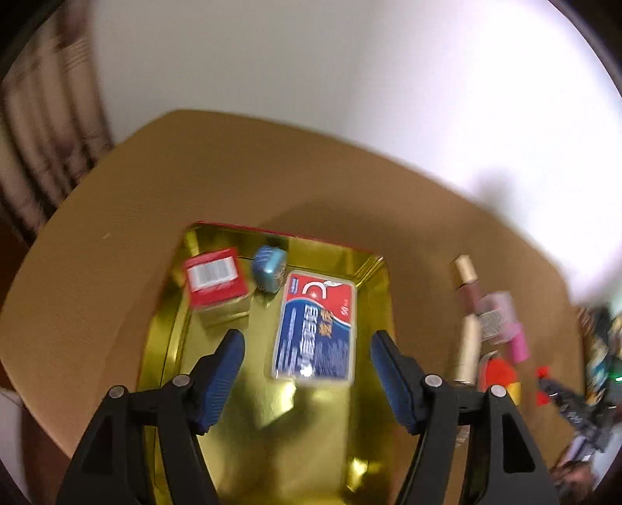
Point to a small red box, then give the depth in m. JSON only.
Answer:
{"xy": [216, 278], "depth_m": 0.179}

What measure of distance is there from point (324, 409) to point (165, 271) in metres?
0.211

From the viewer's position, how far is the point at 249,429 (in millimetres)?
164

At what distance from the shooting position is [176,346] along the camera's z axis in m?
0.180

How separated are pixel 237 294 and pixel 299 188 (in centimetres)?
20.0

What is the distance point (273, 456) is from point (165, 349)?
0.428 ft

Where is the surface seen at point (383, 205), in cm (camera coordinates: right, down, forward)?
(11.5, -9.2, 33.8)

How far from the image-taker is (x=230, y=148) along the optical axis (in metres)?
0.350

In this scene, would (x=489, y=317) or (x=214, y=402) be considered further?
(x=489, y=317)

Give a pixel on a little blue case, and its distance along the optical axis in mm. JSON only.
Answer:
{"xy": [268, 266], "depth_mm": 201}

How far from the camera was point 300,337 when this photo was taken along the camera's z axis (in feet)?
0.595

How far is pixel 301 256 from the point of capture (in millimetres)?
224

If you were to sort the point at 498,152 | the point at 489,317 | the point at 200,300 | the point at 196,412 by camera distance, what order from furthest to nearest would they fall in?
the point at 498,152 > the point at 489,317 > the point at 200,300 > the point at 196,412

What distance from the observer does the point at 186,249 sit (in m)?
0.196

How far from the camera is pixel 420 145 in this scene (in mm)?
401

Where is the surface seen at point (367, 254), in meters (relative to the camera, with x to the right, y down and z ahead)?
(0.056, -0.012, 0.219)

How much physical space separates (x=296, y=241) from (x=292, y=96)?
14.30 inches

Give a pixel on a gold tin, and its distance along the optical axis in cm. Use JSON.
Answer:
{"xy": [272, 427], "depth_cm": 16.9}

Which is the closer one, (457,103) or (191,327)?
(191,327)

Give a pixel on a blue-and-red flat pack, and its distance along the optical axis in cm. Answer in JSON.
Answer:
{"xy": [317, 330], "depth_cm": 18.7}

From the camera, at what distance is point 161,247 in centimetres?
23.8
